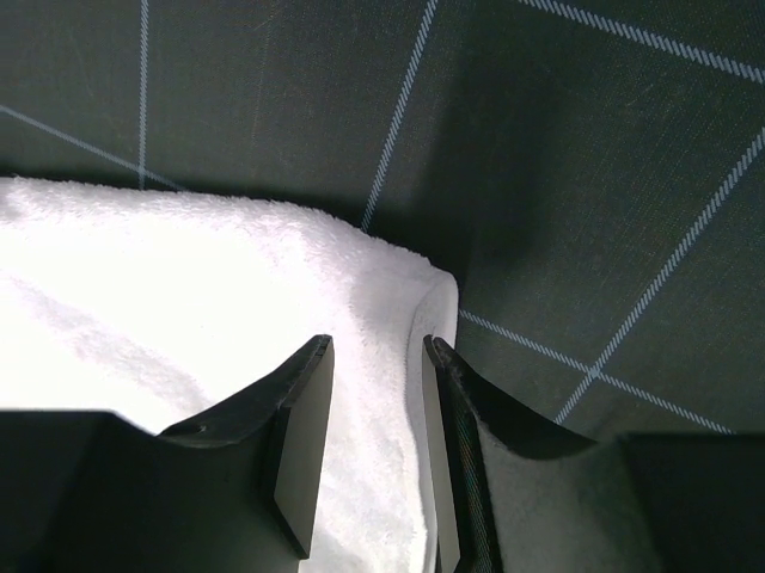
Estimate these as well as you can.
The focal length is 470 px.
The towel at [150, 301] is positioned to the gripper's left.
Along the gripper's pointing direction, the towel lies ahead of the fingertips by 53mm.
